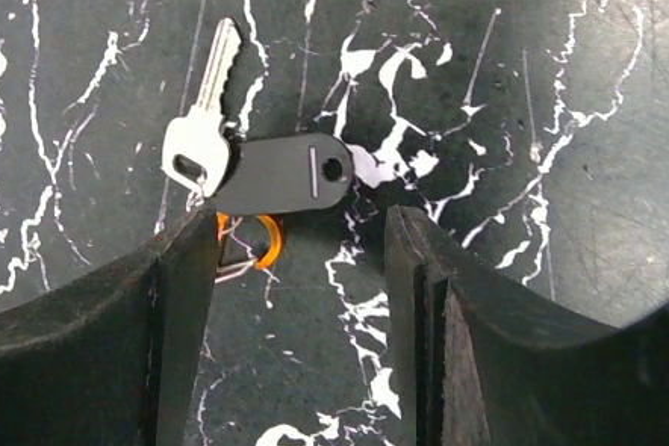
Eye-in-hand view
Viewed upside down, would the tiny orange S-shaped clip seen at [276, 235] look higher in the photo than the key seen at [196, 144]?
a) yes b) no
a
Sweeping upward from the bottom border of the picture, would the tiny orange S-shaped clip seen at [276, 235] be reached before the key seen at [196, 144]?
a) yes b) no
a
